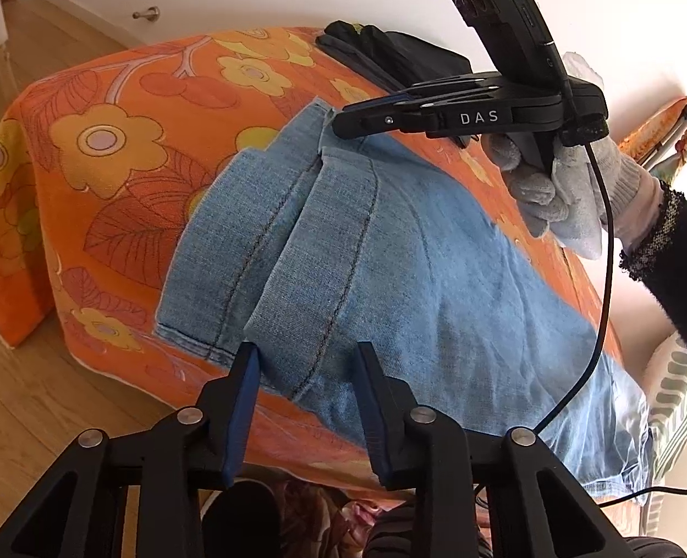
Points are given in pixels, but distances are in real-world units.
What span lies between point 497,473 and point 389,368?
68 millimetres

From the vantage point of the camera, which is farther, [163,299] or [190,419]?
[163,299]

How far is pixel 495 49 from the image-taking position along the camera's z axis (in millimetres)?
156

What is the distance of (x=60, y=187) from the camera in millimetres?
119

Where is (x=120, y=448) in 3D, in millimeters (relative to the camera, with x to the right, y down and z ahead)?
(-52, 42, 60)

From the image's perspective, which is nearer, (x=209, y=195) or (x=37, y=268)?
(x=209, y=195)

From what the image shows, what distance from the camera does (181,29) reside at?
0.614 m

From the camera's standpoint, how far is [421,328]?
14.6 cm

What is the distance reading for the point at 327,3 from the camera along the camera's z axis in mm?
526

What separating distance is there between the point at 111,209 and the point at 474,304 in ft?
0.657

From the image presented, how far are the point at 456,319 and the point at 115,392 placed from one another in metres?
0.409

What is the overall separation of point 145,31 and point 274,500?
1109 mm

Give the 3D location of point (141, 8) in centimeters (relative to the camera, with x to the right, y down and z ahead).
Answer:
(-53.0, -74.4, 57.5)

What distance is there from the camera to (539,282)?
0.327m

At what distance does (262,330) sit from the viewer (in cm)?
11.1

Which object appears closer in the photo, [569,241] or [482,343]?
[482,343]

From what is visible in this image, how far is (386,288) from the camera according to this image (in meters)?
0.138

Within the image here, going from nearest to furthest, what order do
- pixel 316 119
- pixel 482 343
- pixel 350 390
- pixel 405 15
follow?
pixel 350 390 < pixel 482 343 < pixel 316 119 < pixel 405 15

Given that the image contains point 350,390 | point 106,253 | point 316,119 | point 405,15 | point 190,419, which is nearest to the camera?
point 190,419

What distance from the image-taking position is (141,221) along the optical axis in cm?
12.1

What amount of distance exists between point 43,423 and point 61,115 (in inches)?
14.79

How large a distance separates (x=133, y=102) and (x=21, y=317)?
31.0cm

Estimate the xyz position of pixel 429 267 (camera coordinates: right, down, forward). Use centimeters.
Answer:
(4.3, -0.5, 16.4)
